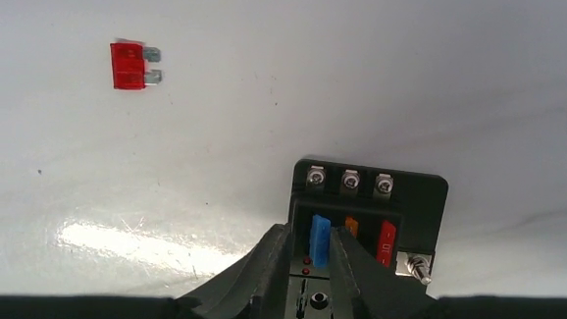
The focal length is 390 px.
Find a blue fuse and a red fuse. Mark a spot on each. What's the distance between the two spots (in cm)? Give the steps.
Blue fuse: pixel (321, 226), depth ~ 16.2 cm
Red fuse: pixel (129, 56), depth ~ 15.7 cm
Offset in the image plane ~ 10.5 cm
Depth offset = 16.2 - 15.7 = 0.5 cm
Straight-line distance = sqrt(offset in the image plane**2 + depth offset**2) = sqrt(10.5**2 + 0.5**2) = 10.5 cm
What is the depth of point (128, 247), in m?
0.179
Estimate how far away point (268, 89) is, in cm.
16.4
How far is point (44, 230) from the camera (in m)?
0.176
